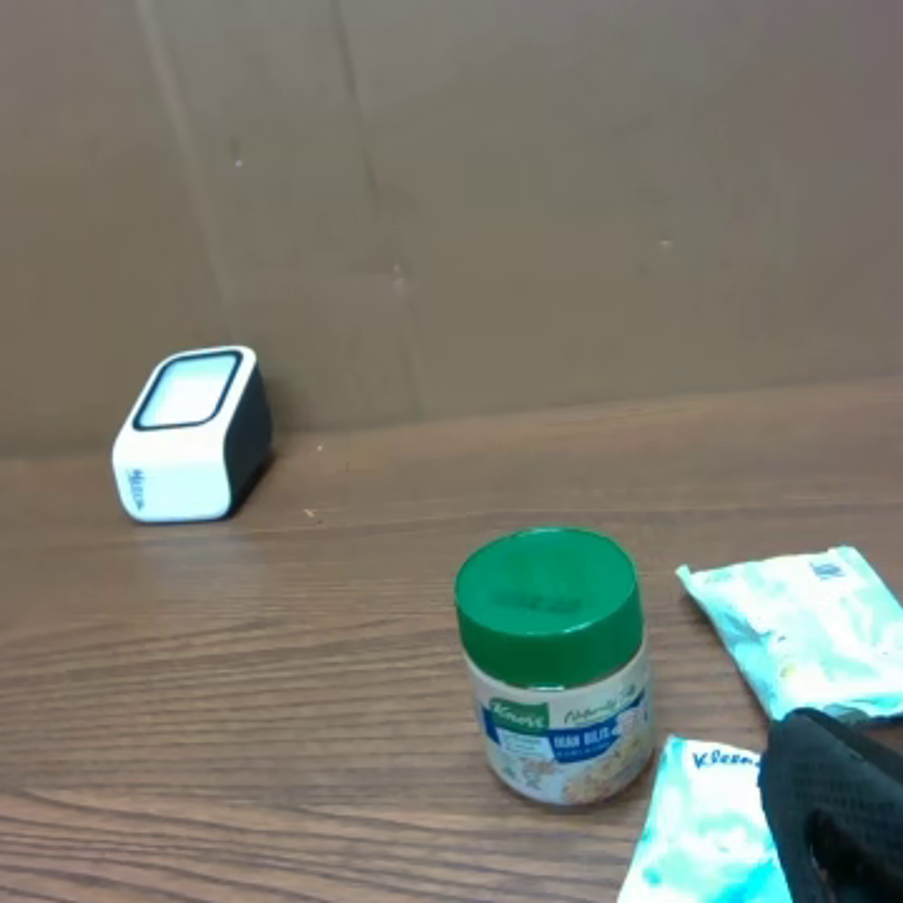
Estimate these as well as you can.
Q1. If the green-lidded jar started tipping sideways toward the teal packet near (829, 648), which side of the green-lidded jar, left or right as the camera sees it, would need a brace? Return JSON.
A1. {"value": "right"}

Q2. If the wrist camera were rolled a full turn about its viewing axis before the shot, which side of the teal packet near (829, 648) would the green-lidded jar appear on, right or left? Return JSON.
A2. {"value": "left"}

